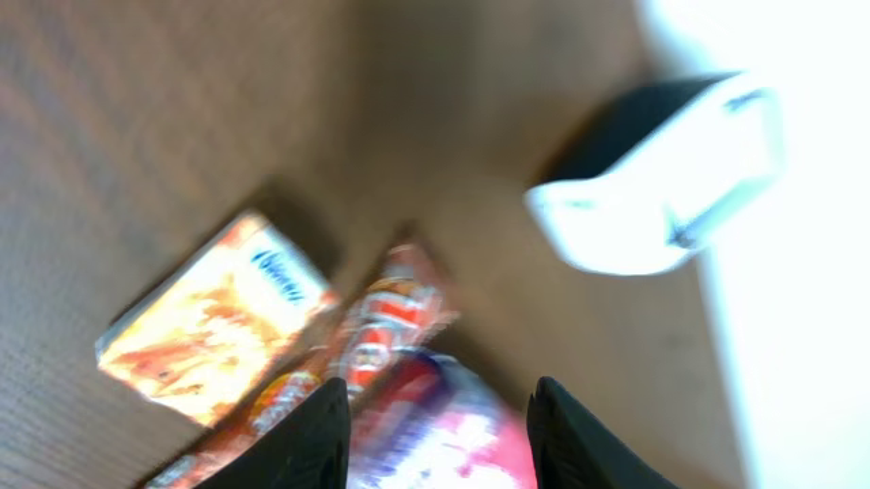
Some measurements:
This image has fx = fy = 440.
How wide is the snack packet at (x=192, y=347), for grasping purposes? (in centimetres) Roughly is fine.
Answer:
About 5 cm.
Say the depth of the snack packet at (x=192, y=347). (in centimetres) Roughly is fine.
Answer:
About 17 cm.
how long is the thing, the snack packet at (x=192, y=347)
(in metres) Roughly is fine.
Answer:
About 0.08 m.
